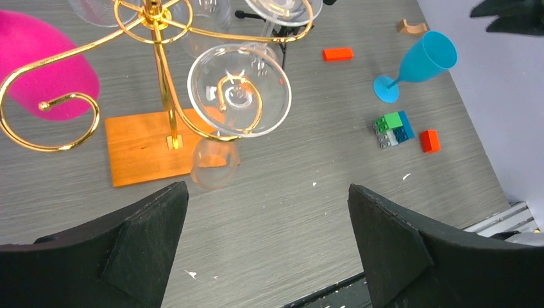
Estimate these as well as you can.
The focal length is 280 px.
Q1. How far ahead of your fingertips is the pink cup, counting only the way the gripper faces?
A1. The pink cup is 0.136 m ahead.

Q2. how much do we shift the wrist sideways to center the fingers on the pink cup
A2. Best guess: 0.194 m to the left.

